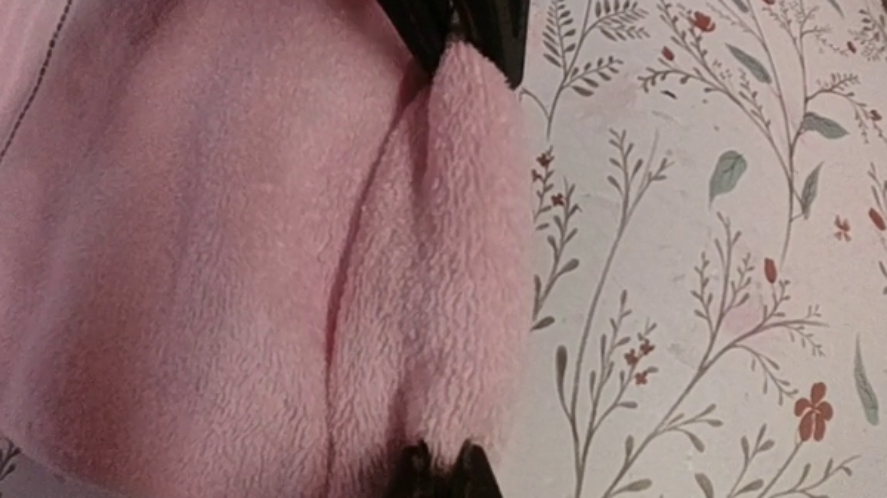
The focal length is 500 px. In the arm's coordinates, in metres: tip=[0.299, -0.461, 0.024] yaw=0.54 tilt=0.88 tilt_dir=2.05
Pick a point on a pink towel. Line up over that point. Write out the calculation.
Pink towel: at (467, 234)
Where the gripper would land: (437, 460)
Error right in the image ~ 0.005 m
Error up in the image ~ 0.045 m
Image right, in the arm's axes = (cos(yaw), sin(yaw)) = (cos(0.54), sin(0.54)) = (0.858, 0.514)
Image up, in the arm's axes = (-sin(yaw), cos(yaw)) = (-0.514, 0.858)
Move = error right * image right + error up * image up = 0.005 * (0.858, 0.514) + 0.045 * (-0.514, 0.858) = (-0.019, 0.041) m
Target = tip + move = (0.299, -0.461) + (-0.019, 0.041) = (0.280, -0.420) m
Distance to move = sqrt((-0.019)**2 + 0.041**2) = 0.045 m
Lined up already (within 0.02 m)? 0.045 >= 0.02, so no
